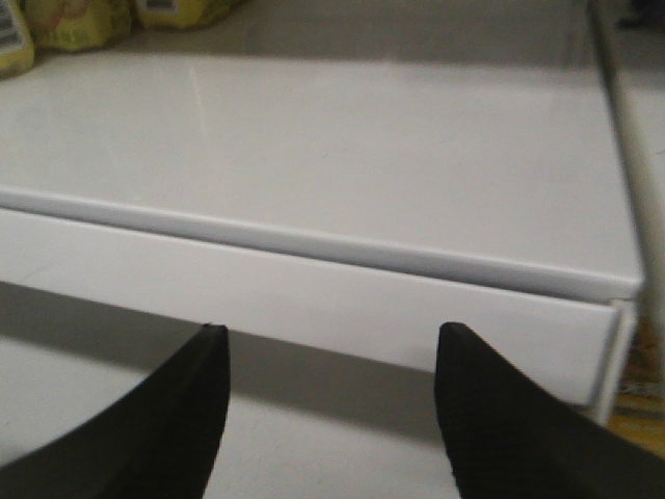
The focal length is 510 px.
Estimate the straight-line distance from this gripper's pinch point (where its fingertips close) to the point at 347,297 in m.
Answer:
0.035

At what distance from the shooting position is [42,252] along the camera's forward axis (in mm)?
190

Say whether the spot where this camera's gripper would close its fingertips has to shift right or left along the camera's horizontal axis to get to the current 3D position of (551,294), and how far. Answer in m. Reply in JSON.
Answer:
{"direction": "right", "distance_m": 0.059}

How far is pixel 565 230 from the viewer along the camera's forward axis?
0.507 feet

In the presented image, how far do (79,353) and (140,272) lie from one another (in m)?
0.428

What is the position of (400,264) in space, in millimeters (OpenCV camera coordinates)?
(20, 9, 150)

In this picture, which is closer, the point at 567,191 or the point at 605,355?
the point at 605,355

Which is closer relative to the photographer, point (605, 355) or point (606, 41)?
point (605, 355)

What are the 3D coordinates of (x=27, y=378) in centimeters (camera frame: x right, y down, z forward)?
(-30.3, 14.5, 51.7)

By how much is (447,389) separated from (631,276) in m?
0.064

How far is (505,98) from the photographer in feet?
0.802

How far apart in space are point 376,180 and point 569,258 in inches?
2.78

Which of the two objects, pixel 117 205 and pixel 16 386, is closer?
pixel 117 205

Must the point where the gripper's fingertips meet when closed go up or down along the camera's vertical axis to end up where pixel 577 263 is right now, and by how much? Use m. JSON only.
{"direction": "up", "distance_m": 0.022}

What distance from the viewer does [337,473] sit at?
0.414 metres

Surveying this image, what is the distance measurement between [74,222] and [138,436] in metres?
0.128

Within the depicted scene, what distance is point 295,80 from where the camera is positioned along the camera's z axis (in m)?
0.282

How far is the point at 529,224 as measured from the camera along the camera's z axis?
0.158 meters

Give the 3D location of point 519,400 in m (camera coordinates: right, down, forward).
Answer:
(0.030, 0.027, 0.083)

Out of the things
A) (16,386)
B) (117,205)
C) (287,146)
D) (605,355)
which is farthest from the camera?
(16,386)

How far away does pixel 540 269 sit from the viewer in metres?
0.140

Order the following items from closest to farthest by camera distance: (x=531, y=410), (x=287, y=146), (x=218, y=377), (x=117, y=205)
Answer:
(x=531, y=410)
(x=218, y=377)
(x=117, y=205)
(x=287, y=146)

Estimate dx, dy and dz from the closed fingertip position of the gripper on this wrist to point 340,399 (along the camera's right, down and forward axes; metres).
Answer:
(0.008, 0.122, 0.351)

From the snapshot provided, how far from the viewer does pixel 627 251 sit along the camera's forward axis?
144mm

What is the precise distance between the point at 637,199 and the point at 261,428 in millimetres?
371

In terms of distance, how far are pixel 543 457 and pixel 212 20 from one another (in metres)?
0.397

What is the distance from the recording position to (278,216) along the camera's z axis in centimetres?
16.9
